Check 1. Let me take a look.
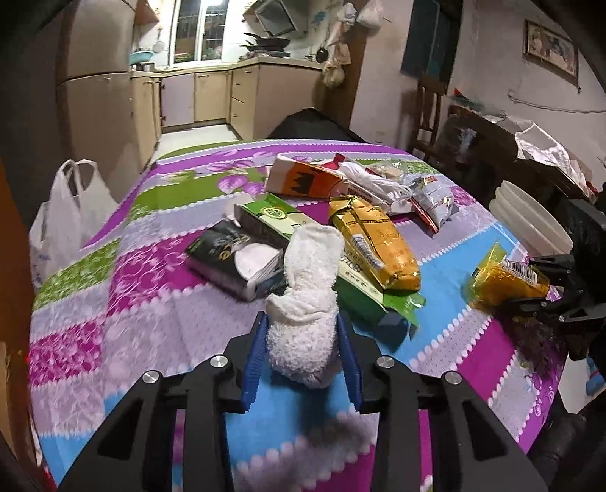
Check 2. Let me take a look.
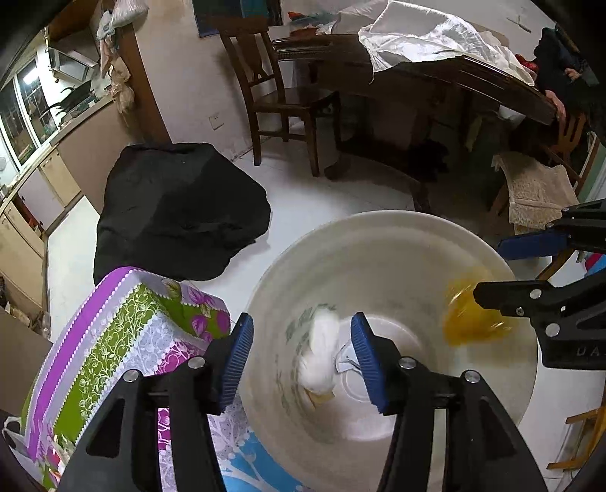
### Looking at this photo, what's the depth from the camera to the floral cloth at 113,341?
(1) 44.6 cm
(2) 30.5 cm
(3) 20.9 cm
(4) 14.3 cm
(3) 20.9 cm

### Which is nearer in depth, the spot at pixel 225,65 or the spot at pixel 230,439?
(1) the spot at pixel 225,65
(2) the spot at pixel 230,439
(2) the spot at pixel 230,439

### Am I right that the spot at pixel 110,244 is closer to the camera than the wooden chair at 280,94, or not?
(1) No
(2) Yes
(2) Yes

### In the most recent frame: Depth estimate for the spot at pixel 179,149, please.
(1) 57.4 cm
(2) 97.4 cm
(2) 97.4 cm

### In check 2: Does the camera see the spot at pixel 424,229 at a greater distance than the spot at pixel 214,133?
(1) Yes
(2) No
(2) No

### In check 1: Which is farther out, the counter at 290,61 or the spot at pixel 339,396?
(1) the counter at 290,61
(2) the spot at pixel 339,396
(1) the counter at 290,61

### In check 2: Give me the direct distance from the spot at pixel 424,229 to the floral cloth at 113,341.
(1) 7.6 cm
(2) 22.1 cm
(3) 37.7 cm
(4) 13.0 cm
(3) 37.7 cm

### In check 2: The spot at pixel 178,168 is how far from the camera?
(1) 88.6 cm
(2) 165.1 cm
(1) 88.6 cm

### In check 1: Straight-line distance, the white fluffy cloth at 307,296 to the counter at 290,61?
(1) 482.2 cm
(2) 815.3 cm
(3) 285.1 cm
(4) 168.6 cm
(4) 168.6 cm

